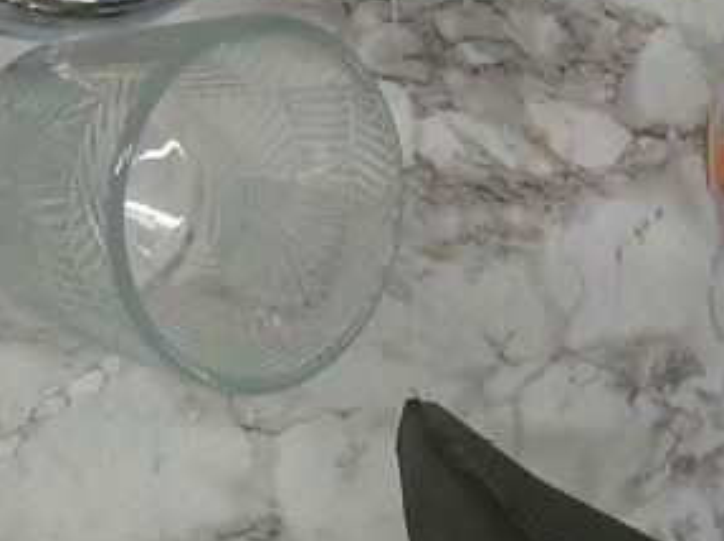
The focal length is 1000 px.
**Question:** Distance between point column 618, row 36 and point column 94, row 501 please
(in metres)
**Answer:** 0.301 m or so.

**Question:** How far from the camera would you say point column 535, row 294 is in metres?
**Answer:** About 0.427 m.

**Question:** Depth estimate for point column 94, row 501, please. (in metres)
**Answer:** 0.286 m.

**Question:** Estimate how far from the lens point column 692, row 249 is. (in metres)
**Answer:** Depth: 0.514 m.

